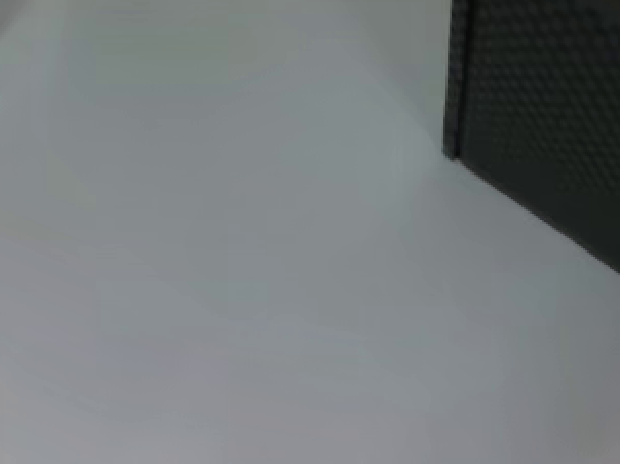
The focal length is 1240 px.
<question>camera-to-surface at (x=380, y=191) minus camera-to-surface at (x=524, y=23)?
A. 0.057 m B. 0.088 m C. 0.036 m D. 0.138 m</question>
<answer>B. 0.088 m</answer>
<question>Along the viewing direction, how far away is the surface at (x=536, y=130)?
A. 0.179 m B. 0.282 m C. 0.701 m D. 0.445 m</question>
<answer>A. 0.179 m</answer>
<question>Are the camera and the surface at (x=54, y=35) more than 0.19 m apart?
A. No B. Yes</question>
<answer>B. Yes</answer>
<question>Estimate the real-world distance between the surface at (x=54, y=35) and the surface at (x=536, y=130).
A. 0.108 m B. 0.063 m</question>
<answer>A. 0.108 m</answer>
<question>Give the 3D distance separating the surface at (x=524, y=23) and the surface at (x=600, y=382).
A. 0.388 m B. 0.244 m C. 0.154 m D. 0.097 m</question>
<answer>D. 0.097 m</answer>
